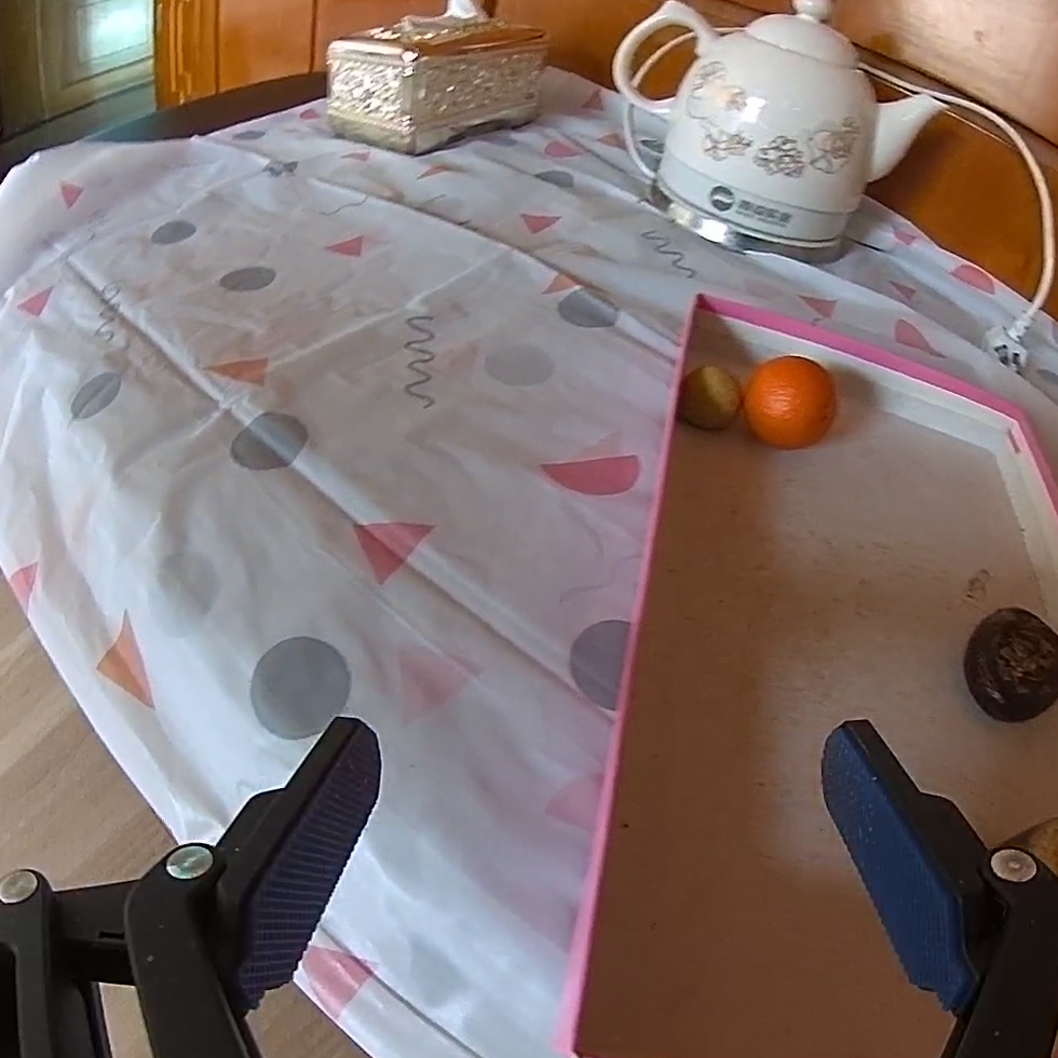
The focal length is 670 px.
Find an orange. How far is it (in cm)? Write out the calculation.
Location: (787, 403)
Endpoints: (789, 355), (789, 448)
Apparent span = 448 - 355 = 93 px
True span ≈ 3.7 cm
Distance from the camera = focal length × true span / apparent span = 670 × 3.7 / 93 = 26.7 cm
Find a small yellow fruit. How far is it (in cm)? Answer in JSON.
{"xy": [709, 397], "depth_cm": 25.3}
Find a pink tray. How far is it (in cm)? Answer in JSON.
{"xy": [817, 588], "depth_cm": 22.2}
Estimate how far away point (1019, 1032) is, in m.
0.041
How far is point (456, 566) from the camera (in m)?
0.202
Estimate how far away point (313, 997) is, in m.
0.140
